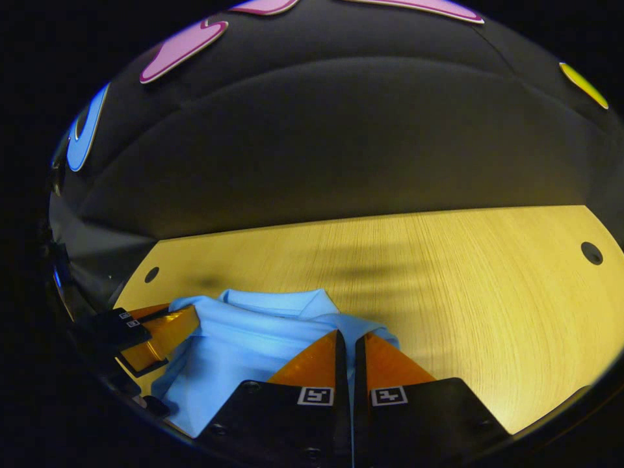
Prompt: I'd like to know the distance between the collar at (282, 301) and the black cloth wall at (347, 149).
Response: ~0.202 m

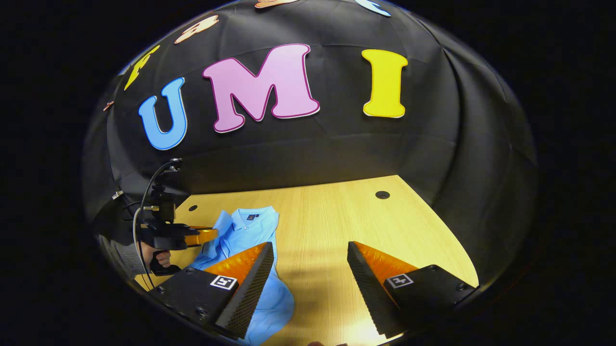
Prompt: I'd like to know the distance between the spot at (395, 224) and the shirt at (245, 226).
Response: ~0.456 m

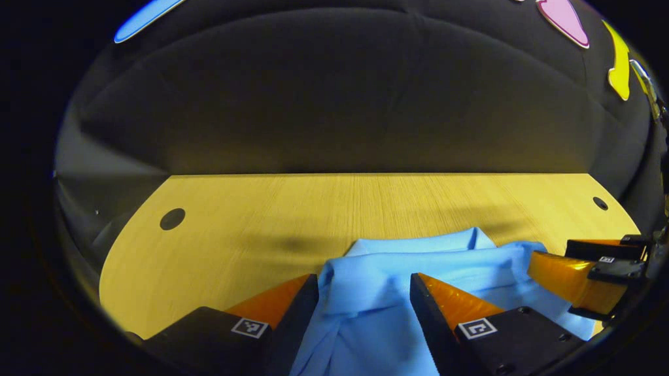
Prompt: I'd like to know the distance between the spot at (237, 217) and the wood worktop at (261, 219).
Response: ~0.037 m

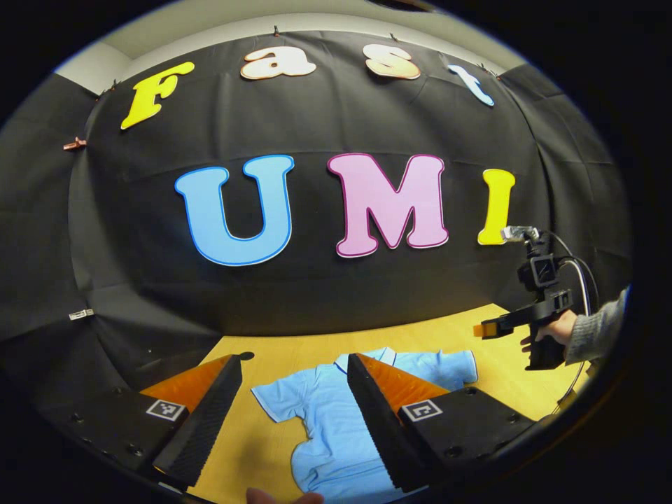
Prompt: I'd like to know the distance between the spot at (158, 236) and the spot at (305, 229).
Response: ~0.444 m

